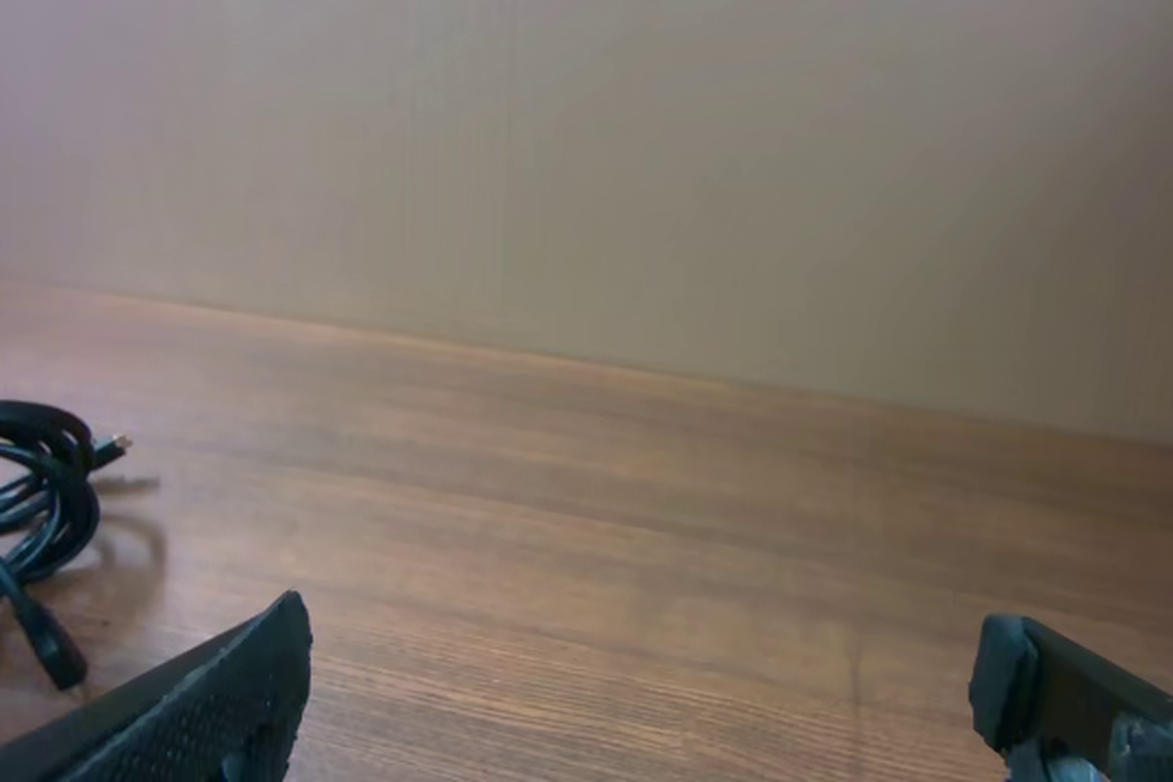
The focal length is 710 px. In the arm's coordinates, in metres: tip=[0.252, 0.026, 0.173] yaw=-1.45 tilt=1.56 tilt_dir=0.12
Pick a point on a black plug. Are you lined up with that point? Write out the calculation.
Black plug: at (55, 648)
Going straight down, the gripper lands: below the picture
Gap right in the picture ≈ -0.230 m
Gap up in the picture ≈ 0.138 m
Picture right, in the arm's axes = (cos(yaw), sin(yaw)) = (cos(-1.45), sin(-1.45)) = (0.121, -0.993)
Picture up, in the arm's axes = (-sin(yaw), cos(yaw)) = (0.993, 0.121)
Move = gap right × picture right + gap up × picture up = -0.230 × (0.121, -0.993) + 0.138 × (0.993, 0.121) = (0.109, 0.245) m
Target = tip + move = (0.252, 0.026) + (0.109, 0.245) = (0.361, 0.271) m
Distance to move = √(0.109² + 0.245²) = 0.268 m
Lined up (within 0.02 m)? 0.268 ≥ 0.02, so no
